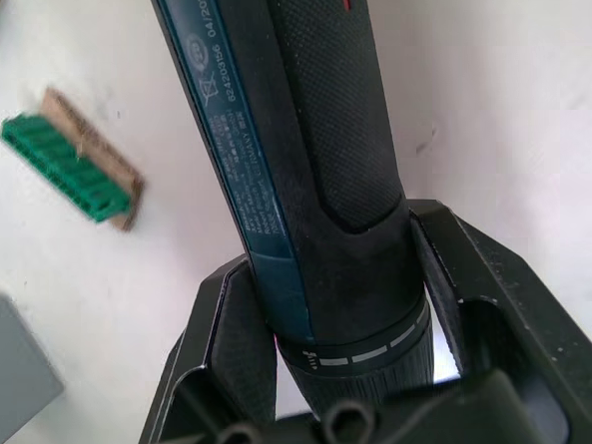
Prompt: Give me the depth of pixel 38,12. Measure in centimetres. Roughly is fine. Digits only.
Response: 11

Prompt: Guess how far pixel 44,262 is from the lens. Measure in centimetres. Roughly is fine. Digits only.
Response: 16

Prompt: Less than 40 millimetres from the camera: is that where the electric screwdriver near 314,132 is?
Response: No

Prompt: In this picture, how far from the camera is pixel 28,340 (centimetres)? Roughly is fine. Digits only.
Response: 19

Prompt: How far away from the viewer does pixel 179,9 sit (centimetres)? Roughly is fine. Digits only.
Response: 6

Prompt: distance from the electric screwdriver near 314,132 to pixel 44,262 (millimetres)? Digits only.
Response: 145

